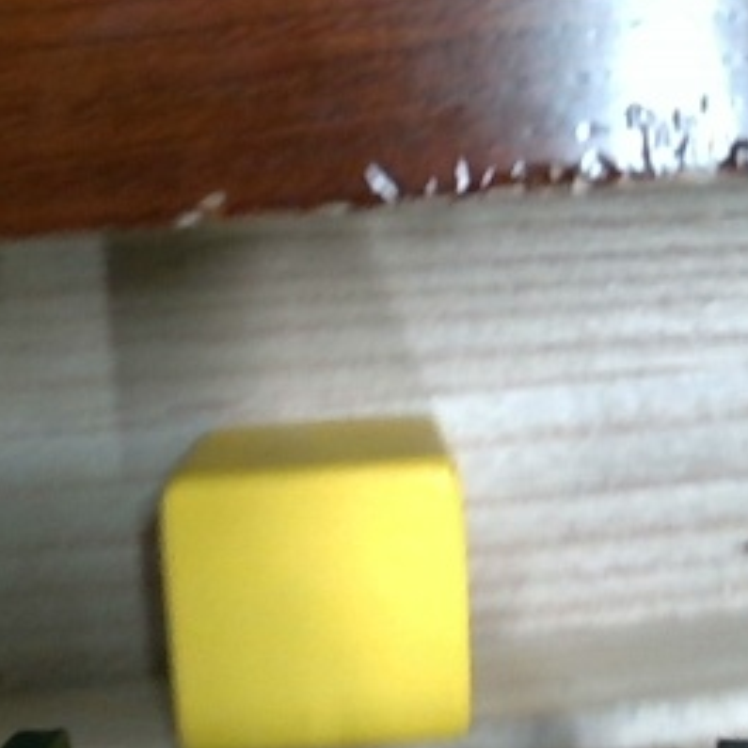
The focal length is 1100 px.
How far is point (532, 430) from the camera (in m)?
0.24
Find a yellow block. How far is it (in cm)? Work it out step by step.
Pixel: (314, 554)
Endpoints: (168, 598), (463, 579)
Span in pixels = sqrt((463 - 168)**2 + (598 - 579)**2) = 296 px
Actual span ~ 5.1 cm
Depth = focal length * actual span / span in pixels = 1100 * 5.1 / 296 = 19.0 cm
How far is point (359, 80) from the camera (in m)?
0.14
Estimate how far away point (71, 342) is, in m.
0.22
